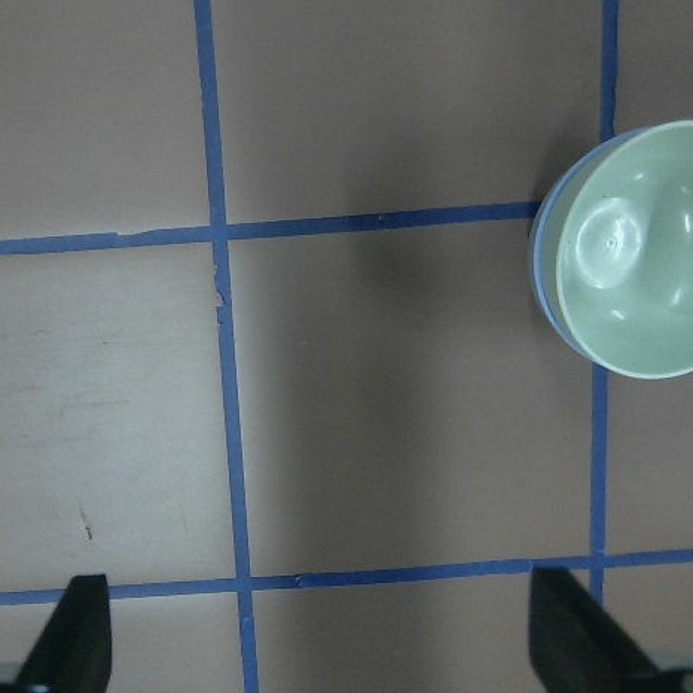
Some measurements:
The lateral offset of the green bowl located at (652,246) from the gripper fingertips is 22.7 cm right.
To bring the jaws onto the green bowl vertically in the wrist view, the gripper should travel 8.4 cm up.
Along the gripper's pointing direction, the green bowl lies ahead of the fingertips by 27.9 cm.
